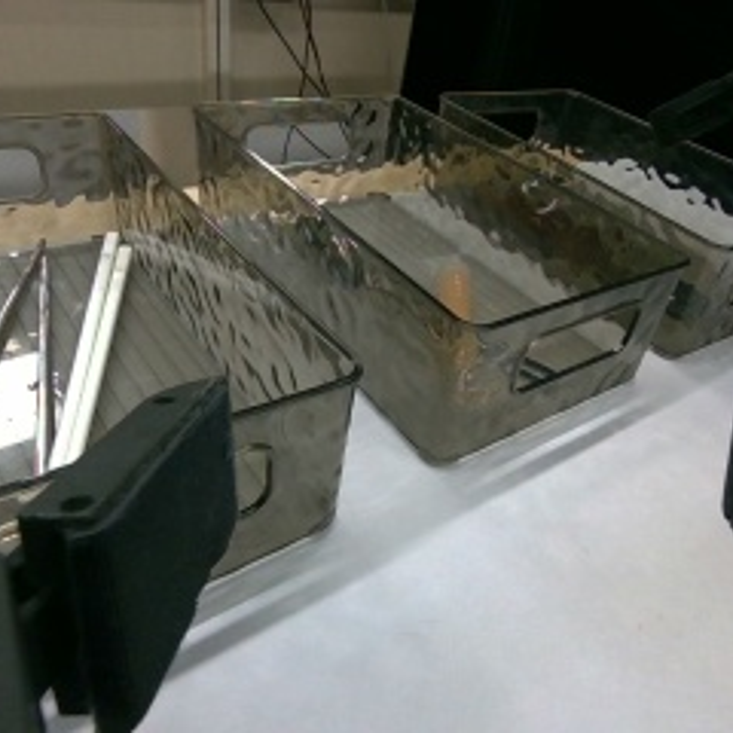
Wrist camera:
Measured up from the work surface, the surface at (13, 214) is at 2.8 cm.
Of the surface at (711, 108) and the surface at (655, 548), the surface at (711, 108) is higher.
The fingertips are 13.7 cm off the work surface.
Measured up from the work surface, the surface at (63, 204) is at 3.1 cm.
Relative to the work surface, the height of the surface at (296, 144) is 5.2 cm.
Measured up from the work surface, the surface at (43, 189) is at 4.1 cm.
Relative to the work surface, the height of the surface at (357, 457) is 0.0 cm.
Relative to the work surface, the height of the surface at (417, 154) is 5.1 cm.
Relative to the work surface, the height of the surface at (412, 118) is 7.3 cm.
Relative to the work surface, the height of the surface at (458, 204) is 3.4 cm.
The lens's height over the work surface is 20.7 cm.
